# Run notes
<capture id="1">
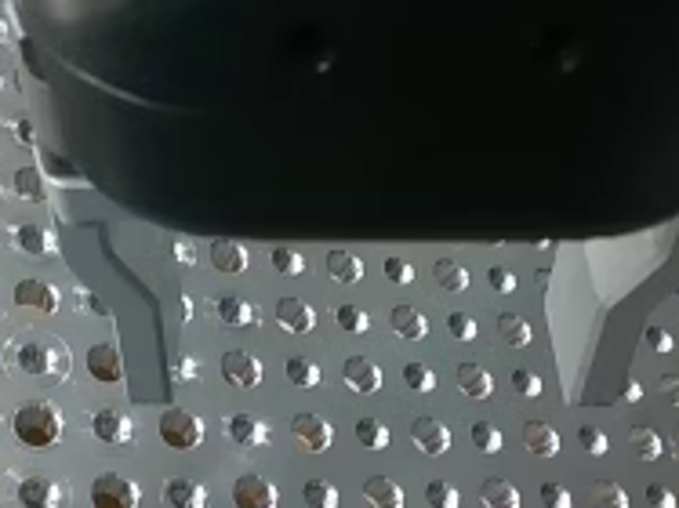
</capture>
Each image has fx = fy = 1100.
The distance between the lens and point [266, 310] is 24 centimetres.
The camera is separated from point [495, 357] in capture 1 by 26 centimetres.
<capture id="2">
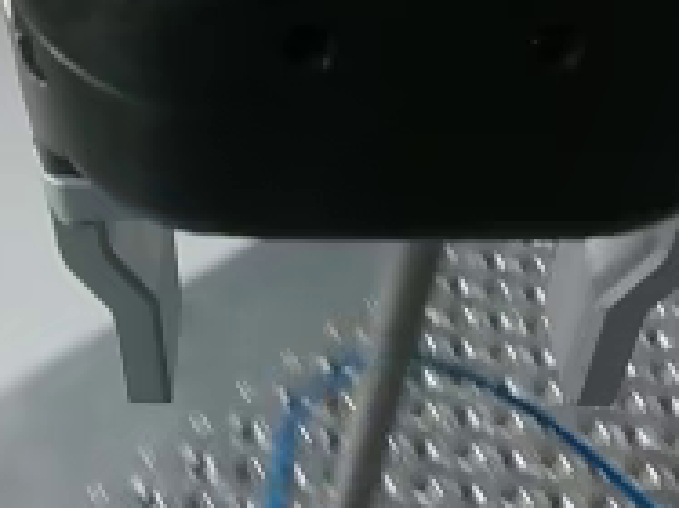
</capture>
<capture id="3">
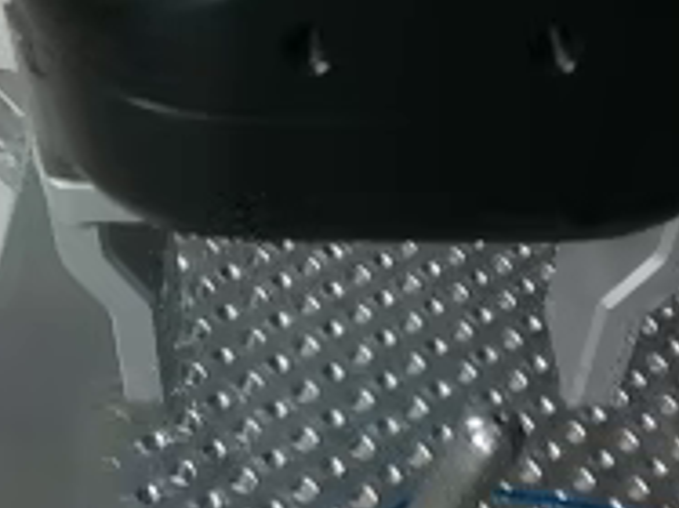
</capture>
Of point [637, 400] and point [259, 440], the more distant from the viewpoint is point [637, 400].
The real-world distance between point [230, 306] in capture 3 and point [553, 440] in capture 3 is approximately 13 centimetres.
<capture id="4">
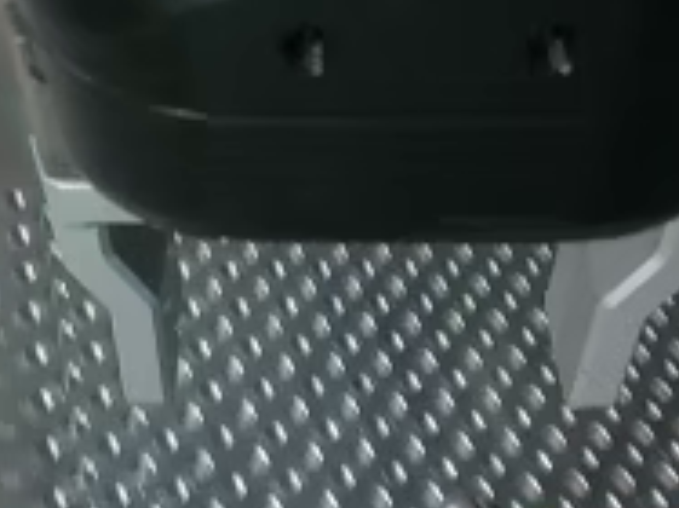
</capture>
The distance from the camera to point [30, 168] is 45 centimetres.
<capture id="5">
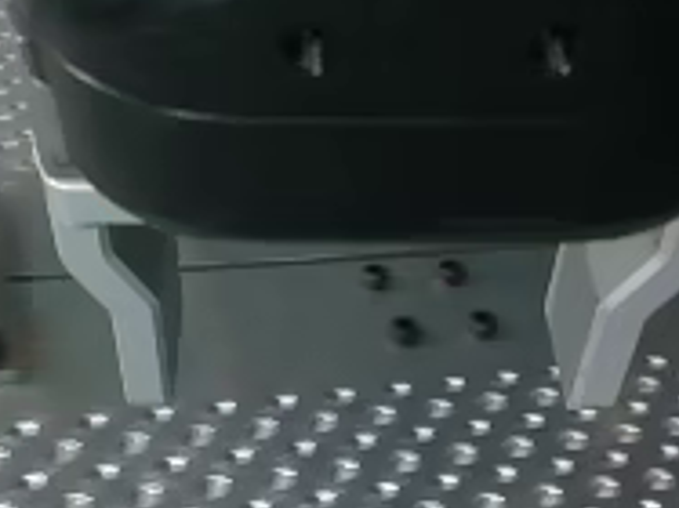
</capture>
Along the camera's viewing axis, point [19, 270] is 37 centimetres out.
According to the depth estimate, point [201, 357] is 35 centimetres from the camera.
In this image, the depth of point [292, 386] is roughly 35 centimetres.
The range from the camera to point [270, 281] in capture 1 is 25 centimetres.
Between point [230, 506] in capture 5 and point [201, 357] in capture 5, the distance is 6 centimetres.
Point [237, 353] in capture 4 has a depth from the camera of 41 centimetres.
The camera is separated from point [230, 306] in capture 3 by 40 centimetres.
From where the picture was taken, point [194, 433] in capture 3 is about 36 centimetres away.
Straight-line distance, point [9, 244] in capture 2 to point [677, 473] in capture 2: 24 centimetres.
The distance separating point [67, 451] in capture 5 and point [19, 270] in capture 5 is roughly 8 centimetres.
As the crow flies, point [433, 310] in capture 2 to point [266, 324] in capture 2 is 6 centimetres.
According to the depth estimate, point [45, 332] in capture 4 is 39 centimetres from the camera.
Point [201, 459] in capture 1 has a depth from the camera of 22 centimetres.
